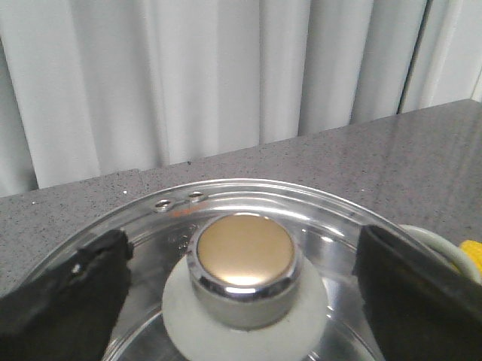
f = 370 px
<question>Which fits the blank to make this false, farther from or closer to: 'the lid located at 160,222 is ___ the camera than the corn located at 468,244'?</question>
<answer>farther from</answer>
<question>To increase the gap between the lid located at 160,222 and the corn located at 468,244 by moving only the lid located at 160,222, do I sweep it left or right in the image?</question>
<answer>left</answer>
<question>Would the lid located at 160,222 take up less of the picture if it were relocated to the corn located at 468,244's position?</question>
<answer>yes</answer>
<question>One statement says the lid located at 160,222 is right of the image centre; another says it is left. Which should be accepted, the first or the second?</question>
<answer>the second</answer>
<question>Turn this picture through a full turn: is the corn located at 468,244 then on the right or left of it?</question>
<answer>right</answer>
